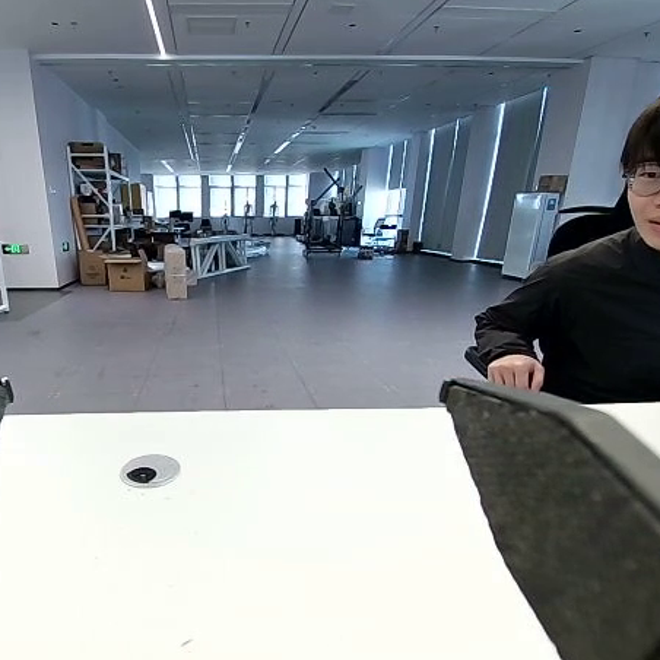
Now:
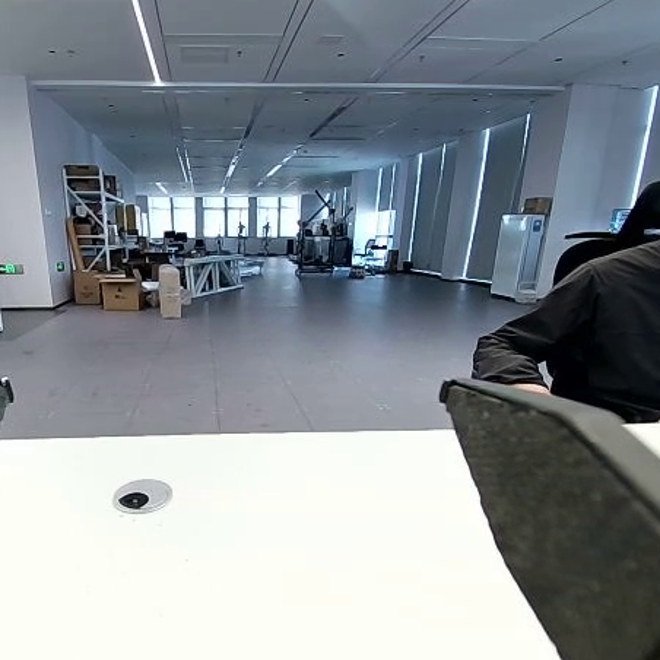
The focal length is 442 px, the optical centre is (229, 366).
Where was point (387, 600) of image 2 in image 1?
[398, 576]
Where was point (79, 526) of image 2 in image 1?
[87, 500]
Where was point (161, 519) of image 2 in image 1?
[169, 493]
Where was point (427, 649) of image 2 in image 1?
[439, 624]
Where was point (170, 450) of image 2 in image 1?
[177, 426]
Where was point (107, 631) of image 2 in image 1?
[115, 603]
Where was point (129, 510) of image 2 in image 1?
[136, 484]
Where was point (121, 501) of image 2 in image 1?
[129, 475]
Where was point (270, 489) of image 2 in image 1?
[279, 466]
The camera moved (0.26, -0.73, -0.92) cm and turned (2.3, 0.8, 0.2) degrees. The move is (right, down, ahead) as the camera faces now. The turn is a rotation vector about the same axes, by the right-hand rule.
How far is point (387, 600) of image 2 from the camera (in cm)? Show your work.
Match in image 1: (398, 576)
Lens distortion: small
Without the rotation = (398, 576) rotated by (-2.3, -0.8, -0.2) degrees = (395, 596)
Shift in x = 395 - 387 = 8 px, too small to triangulate
Depth by eye ≈ 31.5 cm
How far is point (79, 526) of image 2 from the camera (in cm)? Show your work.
Match in image 1: (87, 500)
Lens distortion: small
Without the rotation = (87, 500) rotated by (-2.3, -0.8, -0.2) degrees = (79, 521)
Shift in y = 521 - 526 = -5 px, too small to triangulate
Depth by eye ≈ 40.0 cm
